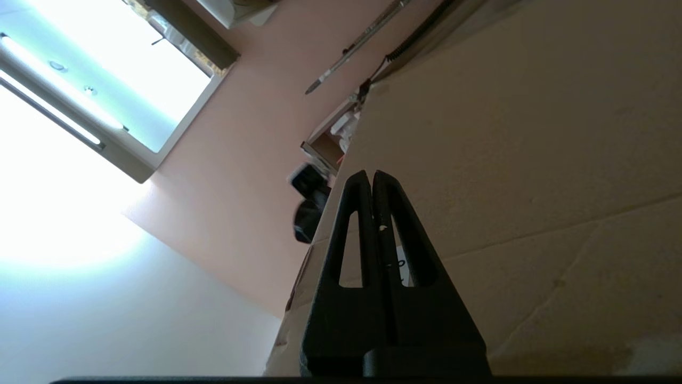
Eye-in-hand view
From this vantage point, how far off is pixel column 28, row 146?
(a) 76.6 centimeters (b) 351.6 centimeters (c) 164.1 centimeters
c
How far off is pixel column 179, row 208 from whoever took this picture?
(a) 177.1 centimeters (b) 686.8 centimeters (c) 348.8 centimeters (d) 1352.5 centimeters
a
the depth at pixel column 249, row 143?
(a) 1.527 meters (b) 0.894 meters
a
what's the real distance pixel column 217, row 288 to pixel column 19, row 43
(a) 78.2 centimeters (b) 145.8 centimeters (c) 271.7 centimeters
b
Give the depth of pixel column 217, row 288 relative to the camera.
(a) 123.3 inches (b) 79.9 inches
b
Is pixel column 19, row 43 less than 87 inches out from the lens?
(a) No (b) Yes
b
